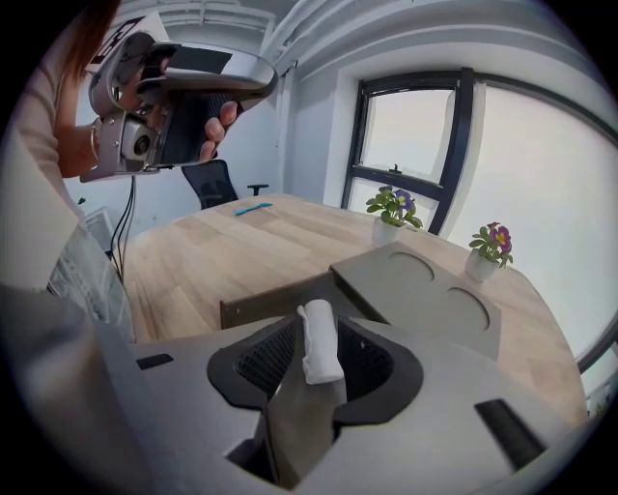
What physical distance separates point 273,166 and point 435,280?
1855mm

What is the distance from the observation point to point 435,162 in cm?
73.9

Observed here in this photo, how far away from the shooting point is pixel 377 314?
5.43 inches

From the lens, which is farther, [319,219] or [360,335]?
[319,219]

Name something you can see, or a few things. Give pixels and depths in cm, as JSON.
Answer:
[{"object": "white wall", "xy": [309, 125], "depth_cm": 120.9}]

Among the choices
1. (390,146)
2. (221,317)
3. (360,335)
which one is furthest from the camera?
(390,146)

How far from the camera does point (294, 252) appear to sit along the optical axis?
0.299 metres

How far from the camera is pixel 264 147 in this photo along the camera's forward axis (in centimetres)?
156.0

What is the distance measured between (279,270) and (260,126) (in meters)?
1.979

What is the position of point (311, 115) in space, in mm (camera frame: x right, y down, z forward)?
(-36, -1281, 1150)

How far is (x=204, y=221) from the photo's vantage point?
398 mm

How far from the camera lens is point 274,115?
141.6cm

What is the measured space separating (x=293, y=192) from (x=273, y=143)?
0.640 meters

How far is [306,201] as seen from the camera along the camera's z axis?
67.7cm

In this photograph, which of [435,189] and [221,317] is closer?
[221,317]

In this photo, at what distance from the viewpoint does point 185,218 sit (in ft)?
1.373

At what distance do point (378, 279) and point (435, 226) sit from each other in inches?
37.92

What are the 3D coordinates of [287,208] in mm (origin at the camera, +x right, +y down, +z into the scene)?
(-110, -149, 562)
